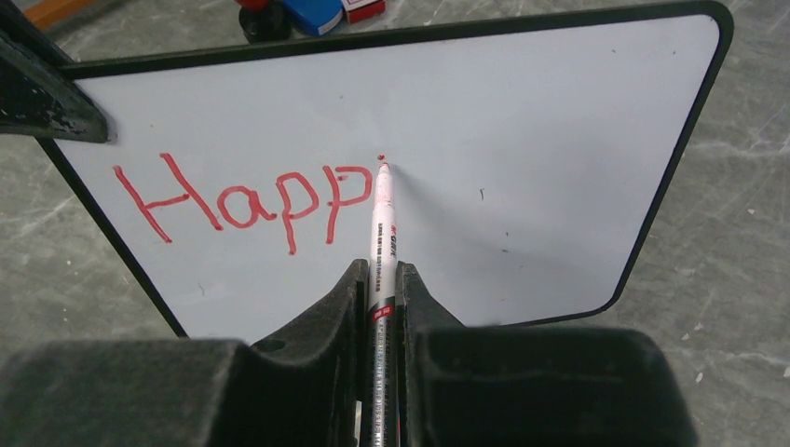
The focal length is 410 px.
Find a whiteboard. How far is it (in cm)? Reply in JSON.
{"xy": [524, 121], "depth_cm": 19.2}
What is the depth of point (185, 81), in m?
0.161
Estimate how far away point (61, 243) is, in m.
0.323
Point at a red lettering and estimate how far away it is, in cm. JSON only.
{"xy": [289, 176], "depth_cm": 19.5}
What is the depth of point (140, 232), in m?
0.204
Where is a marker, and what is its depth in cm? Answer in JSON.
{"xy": [379, 407], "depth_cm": 9.8}
